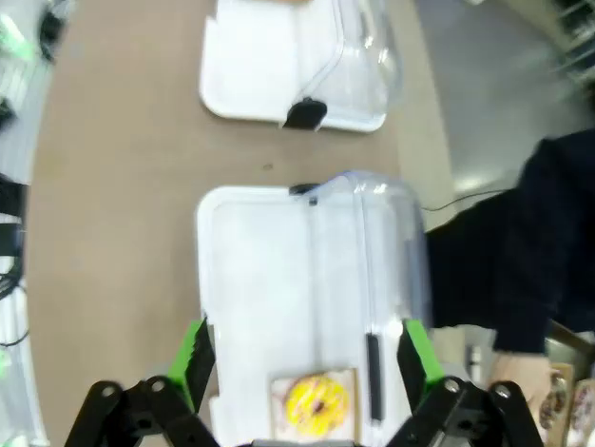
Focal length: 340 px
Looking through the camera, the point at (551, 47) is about 299.8cm away.
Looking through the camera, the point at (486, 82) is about 221.1cm away.
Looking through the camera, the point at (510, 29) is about 260.2cm away.
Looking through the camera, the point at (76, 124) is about 41.2cm away.
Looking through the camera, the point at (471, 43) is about 224.7cm away.
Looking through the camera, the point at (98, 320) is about 38.6cm away.
